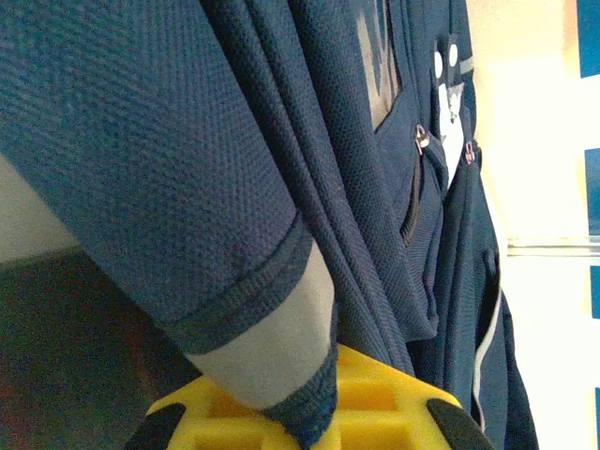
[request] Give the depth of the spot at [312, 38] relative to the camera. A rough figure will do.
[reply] Roughly 8 cm from the viewpoint.
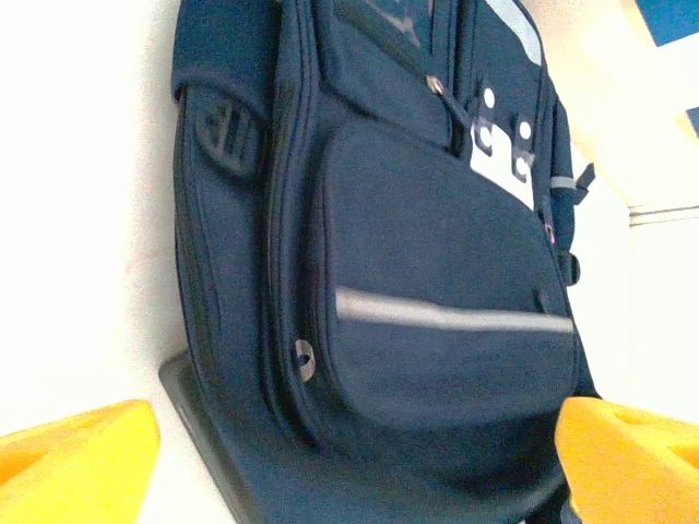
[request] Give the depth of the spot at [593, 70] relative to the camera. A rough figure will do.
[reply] Roughly 48 cm from the viewpoint.
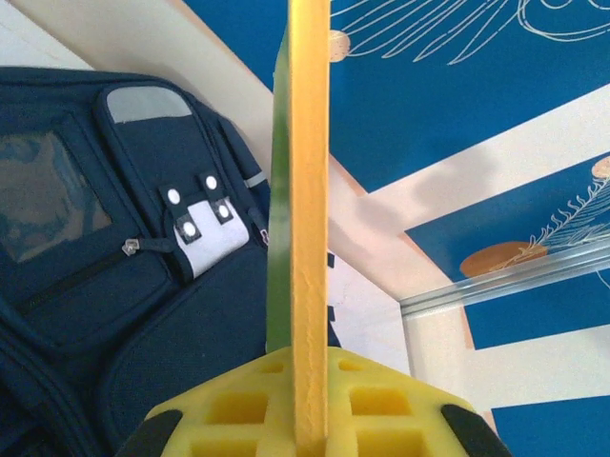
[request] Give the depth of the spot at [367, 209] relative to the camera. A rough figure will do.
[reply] Roughly 61 cm from the viewpoint.
